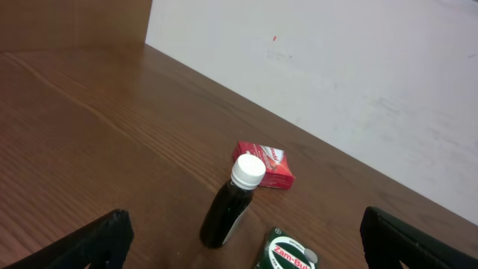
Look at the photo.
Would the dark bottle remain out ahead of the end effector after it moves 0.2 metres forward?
No

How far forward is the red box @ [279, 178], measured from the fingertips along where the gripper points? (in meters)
0.238 metres

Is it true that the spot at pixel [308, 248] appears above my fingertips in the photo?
No

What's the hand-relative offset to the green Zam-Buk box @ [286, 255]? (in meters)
Right: 0.050 metres, down: 0.161 metres, forward: 0.108 metres

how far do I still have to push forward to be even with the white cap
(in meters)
0.109 metres

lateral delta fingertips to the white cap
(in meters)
Right: 0.007 metres

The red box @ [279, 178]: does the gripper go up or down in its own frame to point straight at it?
Down

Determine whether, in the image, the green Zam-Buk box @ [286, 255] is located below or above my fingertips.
Below

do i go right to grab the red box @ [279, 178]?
Yes

